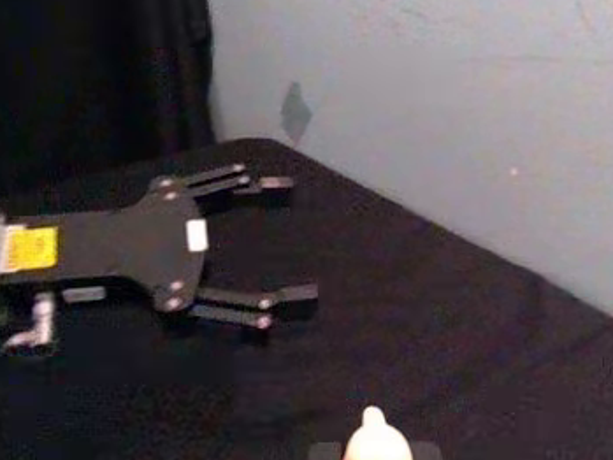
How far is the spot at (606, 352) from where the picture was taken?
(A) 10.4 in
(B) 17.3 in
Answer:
(B)
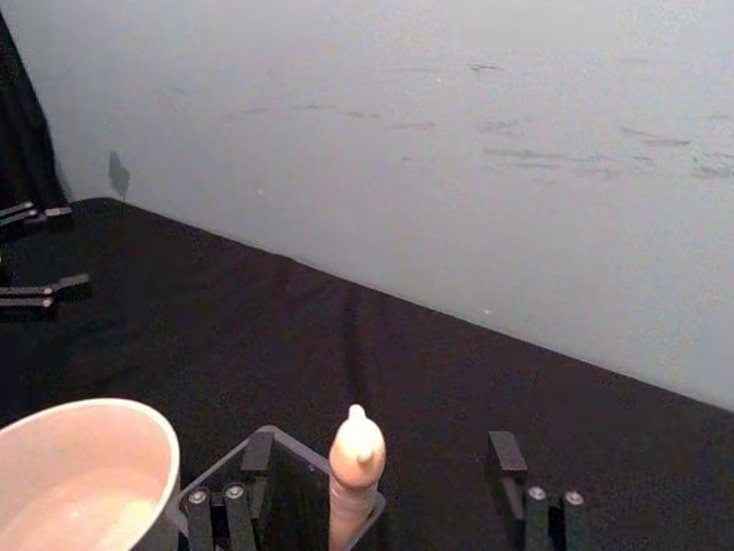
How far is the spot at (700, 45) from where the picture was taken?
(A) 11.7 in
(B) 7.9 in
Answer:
(A)
